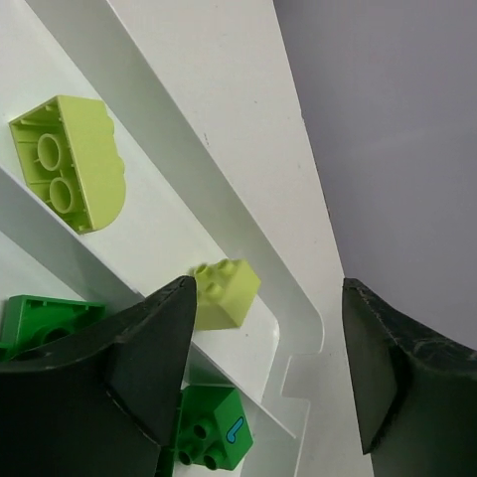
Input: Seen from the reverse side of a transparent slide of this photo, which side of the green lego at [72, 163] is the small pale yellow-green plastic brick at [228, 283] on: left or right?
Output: Left
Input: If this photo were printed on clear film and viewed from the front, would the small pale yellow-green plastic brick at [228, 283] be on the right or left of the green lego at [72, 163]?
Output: Right
